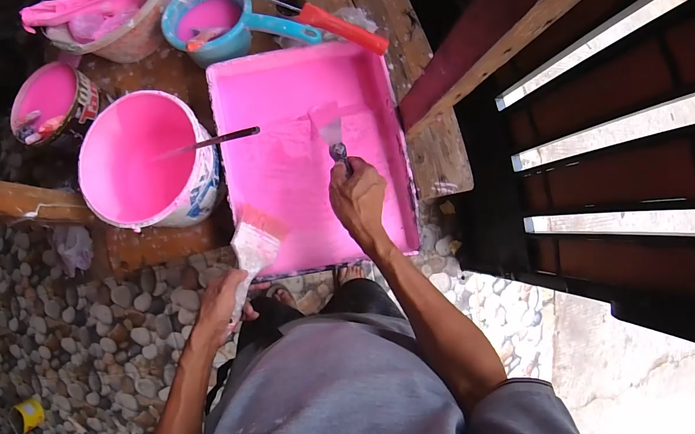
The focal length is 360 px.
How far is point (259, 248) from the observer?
50.0cm

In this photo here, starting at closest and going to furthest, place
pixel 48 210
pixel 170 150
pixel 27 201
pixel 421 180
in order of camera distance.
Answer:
pixel 27 201
pixel 48 210
pixel 170 150
pixel 421 180

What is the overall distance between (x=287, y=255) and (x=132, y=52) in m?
0.473

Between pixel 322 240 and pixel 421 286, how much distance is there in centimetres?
20.9

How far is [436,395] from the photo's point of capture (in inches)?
12.37

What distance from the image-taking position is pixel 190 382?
35.7 centimetres

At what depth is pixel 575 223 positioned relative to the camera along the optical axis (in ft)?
5.274

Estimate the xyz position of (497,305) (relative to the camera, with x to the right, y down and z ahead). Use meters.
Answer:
(0.656, 0.355, 1.429)

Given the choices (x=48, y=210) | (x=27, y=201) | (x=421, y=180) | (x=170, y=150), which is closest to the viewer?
(x=27, y=201)

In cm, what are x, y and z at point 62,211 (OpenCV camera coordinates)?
(-41.8, -2.4, 41.6)

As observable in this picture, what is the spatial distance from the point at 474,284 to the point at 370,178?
111.3 cm

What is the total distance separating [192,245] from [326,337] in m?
0.319

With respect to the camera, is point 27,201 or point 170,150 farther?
point 170,150

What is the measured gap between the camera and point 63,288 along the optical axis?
3.926 feet

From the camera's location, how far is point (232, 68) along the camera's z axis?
51.9 centimetres

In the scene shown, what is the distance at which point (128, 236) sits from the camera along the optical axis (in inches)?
21.87

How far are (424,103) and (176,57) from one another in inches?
18.55

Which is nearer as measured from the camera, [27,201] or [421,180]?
[27,201]

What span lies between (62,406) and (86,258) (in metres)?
1.363

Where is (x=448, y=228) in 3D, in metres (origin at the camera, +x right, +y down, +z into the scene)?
(0.394, 0.037, 1.370)

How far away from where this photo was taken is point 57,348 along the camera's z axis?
1.151m

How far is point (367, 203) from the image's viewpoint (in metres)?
0.428

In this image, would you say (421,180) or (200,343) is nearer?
(200,343)
